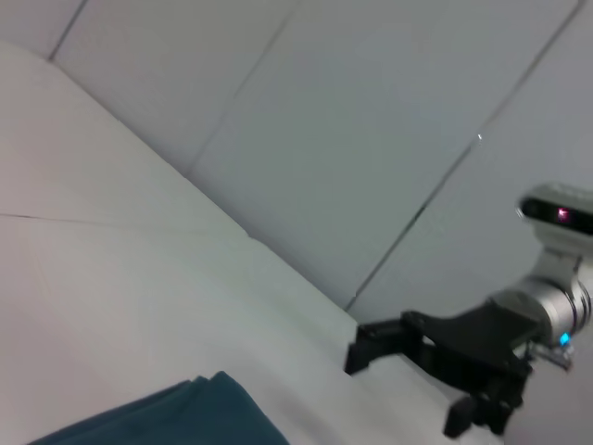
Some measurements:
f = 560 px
Can you tell how far the shirt @ (185,415) is from the camera? Report lengths in mm.
Answer: 385
Looking at this photo, would you say pixel (493,125) is nearer to the camera than pixel (36,419)?
Answer: Nope.
Depth of pixel (198,107) from the viewer? Report lengths in mm.
Answer: 1001
Depth-wise, which is further back, pixel (298,247) or pixel (483,314)?
Answer: pixel (298,247)
Checking: how far is the shirt @ (185,415) from pixel (483,314)? Report lengths in mm.
Answer: 225
What's the distance to pixel (357,54) from the camera position? Report lengths in mm.
Answer: 889
Determine the distance from pixel (343,107) to pixel (357,54). Report lengths in mm.
Answer: 83
